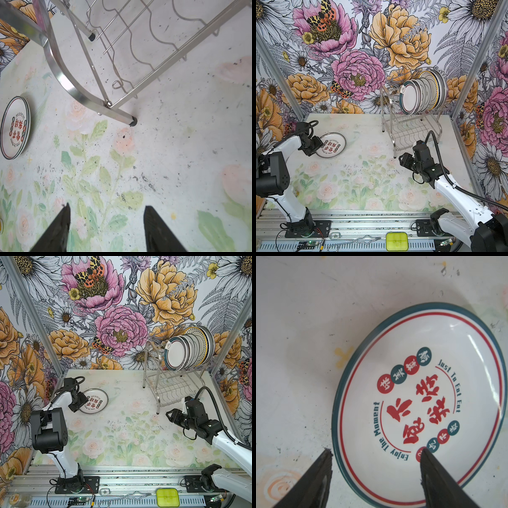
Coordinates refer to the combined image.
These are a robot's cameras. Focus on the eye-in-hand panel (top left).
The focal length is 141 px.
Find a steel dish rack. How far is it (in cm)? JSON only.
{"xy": [127, 43], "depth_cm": 27.6}
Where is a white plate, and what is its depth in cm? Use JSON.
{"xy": [15, 128], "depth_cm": 49.8}
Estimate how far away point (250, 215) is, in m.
0.155
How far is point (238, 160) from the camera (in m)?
0.166
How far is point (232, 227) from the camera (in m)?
0.162
